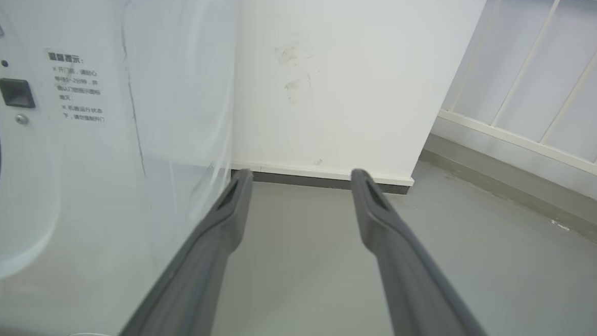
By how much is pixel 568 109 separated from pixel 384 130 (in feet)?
3.179

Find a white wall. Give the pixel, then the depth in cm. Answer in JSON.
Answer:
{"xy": [330, 82], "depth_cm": 80.0}

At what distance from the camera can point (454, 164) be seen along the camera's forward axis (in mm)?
1236

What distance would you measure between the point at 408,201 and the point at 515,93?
83.6 cm

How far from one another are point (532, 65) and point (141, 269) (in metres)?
1.642

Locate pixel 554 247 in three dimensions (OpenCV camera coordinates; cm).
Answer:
(92.4, 28.8, 86.6)

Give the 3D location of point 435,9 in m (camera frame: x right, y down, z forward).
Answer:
(0.396, -0.460, 0.703)

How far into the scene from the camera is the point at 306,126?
87.0cm

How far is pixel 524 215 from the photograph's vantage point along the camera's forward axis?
3.319ft

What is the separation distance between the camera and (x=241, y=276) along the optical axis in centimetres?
61.7

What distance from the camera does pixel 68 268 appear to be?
27.0 cm

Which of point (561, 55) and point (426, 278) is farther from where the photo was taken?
point (561, 55)

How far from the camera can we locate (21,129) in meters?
0.203

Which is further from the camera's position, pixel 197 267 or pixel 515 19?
pixel 515 19

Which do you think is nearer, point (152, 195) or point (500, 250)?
point (152, 195)

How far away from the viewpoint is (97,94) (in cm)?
17.3

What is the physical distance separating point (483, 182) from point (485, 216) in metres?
0.273

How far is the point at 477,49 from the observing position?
1202mm
